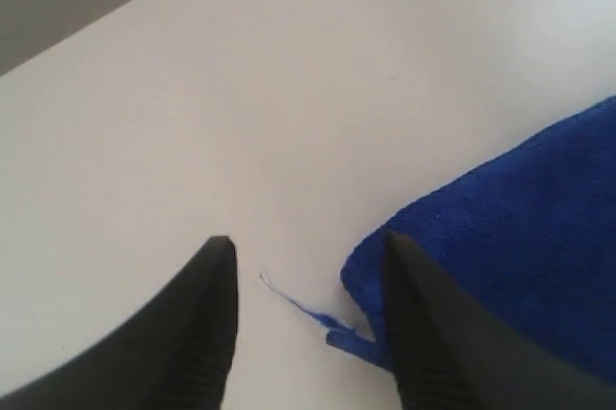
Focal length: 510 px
how far ahead of the gripper tips is the blue towel at [535, 231] along its axis
1: 7.0 cm
2: 2.3 cm
3: 3.3 cm
4: 4.8 cm
=> 1
Is the blue towel at [535, 231] on the gripper's right or left side?
1: right
2: left
=> 1
